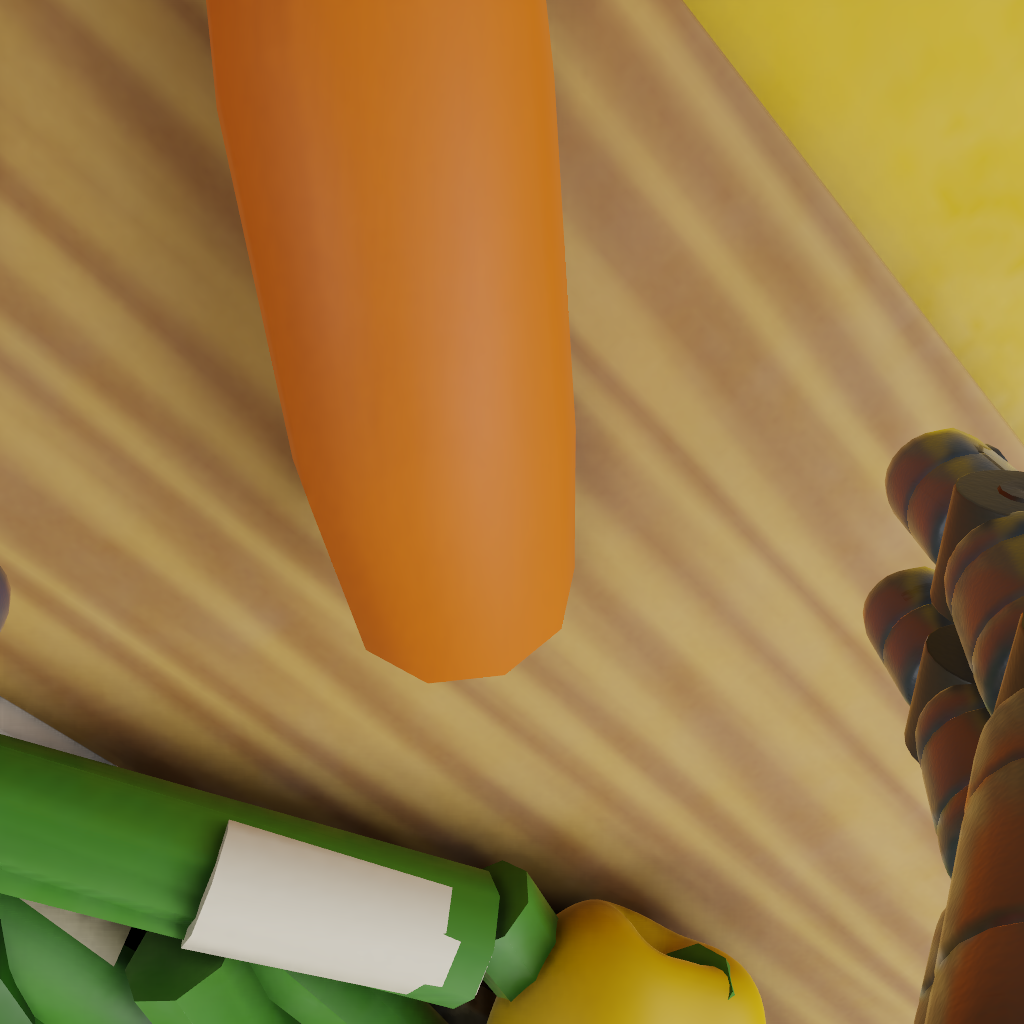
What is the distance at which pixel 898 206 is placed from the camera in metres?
0.37

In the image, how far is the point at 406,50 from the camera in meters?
0.18

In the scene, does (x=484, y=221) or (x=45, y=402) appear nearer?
(x=484, y=221)

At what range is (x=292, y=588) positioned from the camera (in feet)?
1.21

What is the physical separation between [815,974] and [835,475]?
32.5cm

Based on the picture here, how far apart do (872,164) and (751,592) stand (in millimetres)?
194

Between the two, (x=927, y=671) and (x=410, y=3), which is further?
(x=410, y=3)

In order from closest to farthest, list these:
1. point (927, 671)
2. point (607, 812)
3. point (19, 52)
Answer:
point (927, 671) → point (19, 52) → point (607, 812)

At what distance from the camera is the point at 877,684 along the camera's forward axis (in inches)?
16.15

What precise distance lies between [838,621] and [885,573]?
3.1 cm

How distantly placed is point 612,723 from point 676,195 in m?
0.24

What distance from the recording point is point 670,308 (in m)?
0.33

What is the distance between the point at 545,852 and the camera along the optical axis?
44.5 cm

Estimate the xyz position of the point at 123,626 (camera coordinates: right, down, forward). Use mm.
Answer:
(-172, 51, 371)

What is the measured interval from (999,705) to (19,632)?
396 millimetres

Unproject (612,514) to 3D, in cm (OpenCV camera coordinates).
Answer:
(4.3, 0.1, 36.2)

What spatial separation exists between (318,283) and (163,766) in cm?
29.3

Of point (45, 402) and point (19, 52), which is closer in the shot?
point (19, 52)

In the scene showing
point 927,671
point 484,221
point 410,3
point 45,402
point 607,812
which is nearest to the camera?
point 927,671

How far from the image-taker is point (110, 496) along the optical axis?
345mm

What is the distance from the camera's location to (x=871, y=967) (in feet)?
1.64

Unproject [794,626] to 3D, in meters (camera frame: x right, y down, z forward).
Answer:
(0.132, 0.054, 0.393)

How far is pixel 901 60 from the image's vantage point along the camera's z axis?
348mm
